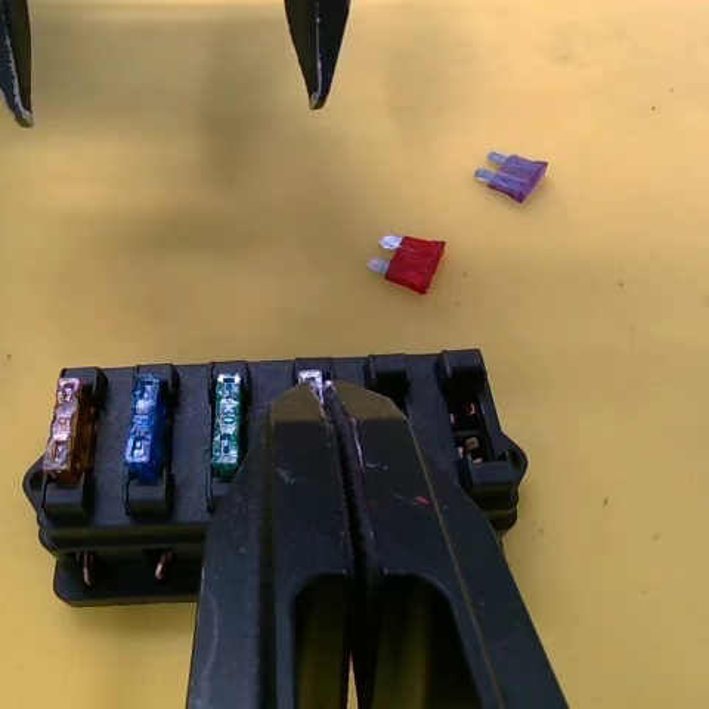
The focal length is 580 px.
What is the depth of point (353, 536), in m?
0.063
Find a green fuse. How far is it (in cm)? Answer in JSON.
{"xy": [229, 420], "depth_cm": 11.1}
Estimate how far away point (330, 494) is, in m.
0.065
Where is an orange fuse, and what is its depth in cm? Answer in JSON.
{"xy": [68, 430], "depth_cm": 10.9}
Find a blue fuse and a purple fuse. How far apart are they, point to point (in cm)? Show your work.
Blue fuse: pixel (146, 427), depth ≈ 10.9 cm
Purple fuse: pixel (516, 175), depth ≈ 17.6 cm
Gap in the image plane ≈ 12.0 cm
Depth gap = 17.6 - 10.9 = 6.7 cm
Straight-line distance = √(gap in the image plane² + depth gap²) = √(12.0² + 6.7²) = 13.7 cm
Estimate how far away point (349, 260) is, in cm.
16.1
